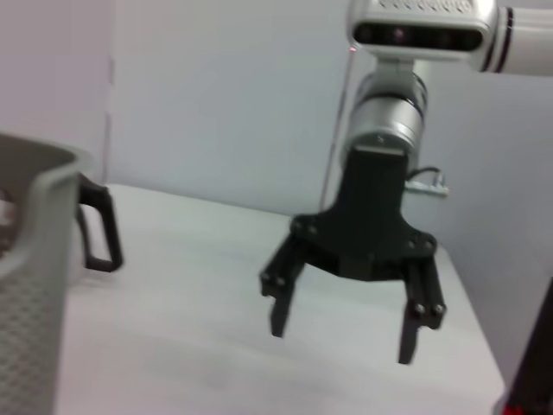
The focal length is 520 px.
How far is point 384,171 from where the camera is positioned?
349 millimetres

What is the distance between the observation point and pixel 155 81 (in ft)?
2.864

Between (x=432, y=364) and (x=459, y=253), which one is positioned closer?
(x=432, y=364)

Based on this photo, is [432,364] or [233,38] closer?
[432,364]

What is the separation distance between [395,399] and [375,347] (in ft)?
0.250

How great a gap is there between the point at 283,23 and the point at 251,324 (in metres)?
0.494

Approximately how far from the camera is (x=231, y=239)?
744mm

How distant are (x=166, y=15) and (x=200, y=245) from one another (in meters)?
0.387

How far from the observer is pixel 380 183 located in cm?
35.0

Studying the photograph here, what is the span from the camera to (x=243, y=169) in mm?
889

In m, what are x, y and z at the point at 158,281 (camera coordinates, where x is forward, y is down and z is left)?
(0.592, 0.079, 0.126)

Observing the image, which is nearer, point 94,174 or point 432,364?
point 432,364

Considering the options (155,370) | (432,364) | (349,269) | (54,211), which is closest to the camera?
(54,211)

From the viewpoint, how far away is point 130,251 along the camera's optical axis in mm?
658

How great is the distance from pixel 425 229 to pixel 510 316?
209mm

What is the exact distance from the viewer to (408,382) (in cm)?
47.4

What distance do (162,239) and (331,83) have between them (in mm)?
358

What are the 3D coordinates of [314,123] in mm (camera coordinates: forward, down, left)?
(848, -141, -70)

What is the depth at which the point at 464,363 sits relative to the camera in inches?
20.43

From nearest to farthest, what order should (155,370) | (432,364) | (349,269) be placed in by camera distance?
(349,269) → (155,370) → (432,364)

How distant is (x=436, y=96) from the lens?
0.818m

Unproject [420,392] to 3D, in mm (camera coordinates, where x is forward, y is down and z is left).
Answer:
(464, 158, -131)

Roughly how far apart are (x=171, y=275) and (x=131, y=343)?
14.6cm
